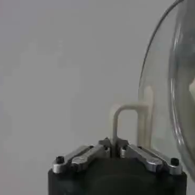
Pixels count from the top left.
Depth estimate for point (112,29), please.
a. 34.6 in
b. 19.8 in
b. 19.8 in
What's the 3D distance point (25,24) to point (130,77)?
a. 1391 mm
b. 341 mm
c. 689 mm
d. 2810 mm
b. 341 mm
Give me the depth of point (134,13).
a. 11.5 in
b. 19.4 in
b. 19.4 in
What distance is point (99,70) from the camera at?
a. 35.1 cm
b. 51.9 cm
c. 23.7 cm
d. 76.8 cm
b. 51.9 cm
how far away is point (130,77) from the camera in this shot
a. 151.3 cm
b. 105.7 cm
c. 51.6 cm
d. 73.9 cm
c. 51.6 cm
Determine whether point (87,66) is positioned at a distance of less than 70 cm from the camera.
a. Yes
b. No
a. Yes
